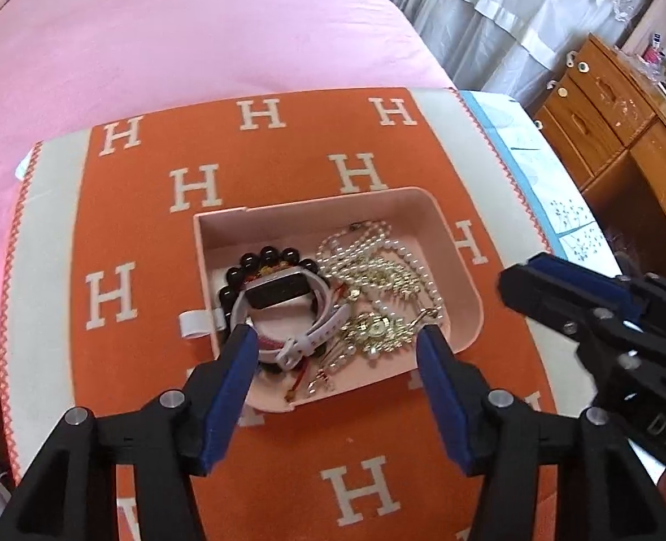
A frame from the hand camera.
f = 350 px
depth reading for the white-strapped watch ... 25.3 cm
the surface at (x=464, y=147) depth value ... 40.0 cm
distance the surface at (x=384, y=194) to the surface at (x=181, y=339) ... 20.3 cm
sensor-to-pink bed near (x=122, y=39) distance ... 59.4 cm
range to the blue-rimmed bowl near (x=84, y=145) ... Not in the image
